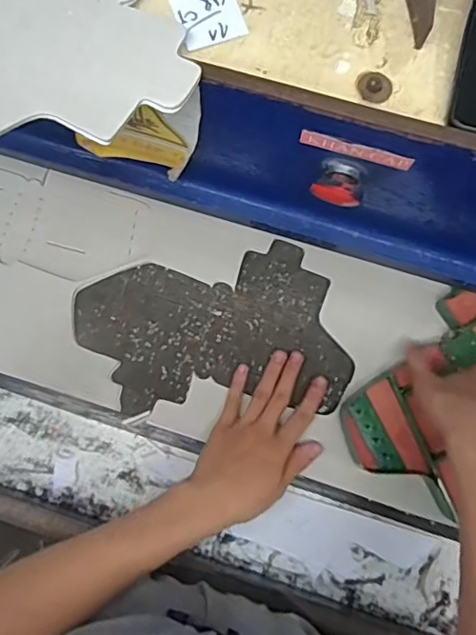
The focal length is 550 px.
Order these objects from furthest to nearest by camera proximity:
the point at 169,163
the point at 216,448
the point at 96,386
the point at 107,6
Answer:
1. the point at 96,386
2. the point at 216,448
3. the point at 169,163
4. the point at 107,6

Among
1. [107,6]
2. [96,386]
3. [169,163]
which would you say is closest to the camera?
[107,6]

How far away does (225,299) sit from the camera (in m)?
0.628

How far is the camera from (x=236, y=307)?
2.061 ft

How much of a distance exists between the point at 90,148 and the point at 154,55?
7.88 inches

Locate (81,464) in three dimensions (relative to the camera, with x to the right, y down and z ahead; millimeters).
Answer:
(-171, 154, 627)

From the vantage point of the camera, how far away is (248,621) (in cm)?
49.8

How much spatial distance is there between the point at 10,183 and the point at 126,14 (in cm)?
35.4

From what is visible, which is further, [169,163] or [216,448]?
[216,448]

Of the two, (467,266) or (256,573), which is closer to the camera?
(467,266)

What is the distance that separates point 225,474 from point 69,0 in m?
0.419

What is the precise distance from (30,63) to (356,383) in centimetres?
44.8

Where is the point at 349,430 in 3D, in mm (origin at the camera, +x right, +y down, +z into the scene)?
(113, 111, 589)

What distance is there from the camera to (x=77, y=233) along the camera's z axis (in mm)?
637

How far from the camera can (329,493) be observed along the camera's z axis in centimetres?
61.6

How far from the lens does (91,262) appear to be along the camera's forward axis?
0.630 m

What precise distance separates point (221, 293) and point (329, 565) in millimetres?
302

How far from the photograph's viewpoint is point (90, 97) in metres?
0.327

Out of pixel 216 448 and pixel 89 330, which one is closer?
pixel 216 448

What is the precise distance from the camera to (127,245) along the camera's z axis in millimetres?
632

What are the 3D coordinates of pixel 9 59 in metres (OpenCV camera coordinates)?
(-0.149, -0.168, 0.330)

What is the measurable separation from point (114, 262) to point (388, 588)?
0.448 m

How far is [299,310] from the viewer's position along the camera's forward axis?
632 millimetres
